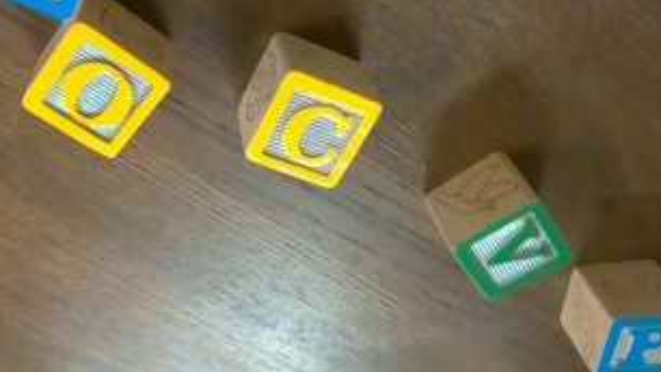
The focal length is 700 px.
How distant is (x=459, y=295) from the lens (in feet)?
0.943

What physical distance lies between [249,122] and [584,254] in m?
0.148

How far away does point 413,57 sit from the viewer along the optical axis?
22.8 centimetres

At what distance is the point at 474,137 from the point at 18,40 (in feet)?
0.494

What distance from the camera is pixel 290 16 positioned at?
21.3cm

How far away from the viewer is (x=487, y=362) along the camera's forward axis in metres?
0.312

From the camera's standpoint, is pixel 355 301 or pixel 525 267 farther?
pixel 355 301

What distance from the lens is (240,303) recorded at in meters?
0.272

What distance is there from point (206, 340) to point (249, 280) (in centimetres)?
3.6

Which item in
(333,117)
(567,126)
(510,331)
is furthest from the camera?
(510,331)

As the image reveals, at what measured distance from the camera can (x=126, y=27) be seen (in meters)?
0.190

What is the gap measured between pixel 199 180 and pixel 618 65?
0.139 m

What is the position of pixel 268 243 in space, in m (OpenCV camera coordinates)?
(-0.023, 0.021, 0.258)

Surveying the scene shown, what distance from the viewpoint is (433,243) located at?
27.1 centimetres

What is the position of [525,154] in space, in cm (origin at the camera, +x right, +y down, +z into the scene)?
(6.5, -1.0, 25.6)

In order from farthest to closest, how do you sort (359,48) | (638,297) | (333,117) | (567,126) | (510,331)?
(510,331) > (638,297) > (567,126) > (359,48) > (333,117)

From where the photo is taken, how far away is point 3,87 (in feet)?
0.679

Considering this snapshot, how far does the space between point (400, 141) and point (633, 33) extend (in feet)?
0.249

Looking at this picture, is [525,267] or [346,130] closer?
[346,130]

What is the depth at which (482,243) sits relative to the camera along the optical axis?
234 mm

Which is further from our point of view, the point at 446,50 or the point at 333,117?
the point at 446,50

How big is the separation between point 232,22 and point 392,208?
9.0 centimetres

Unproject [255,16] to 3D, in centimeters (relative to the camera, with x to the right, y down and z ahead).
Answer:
(-2.3, -5.1, 21.1)
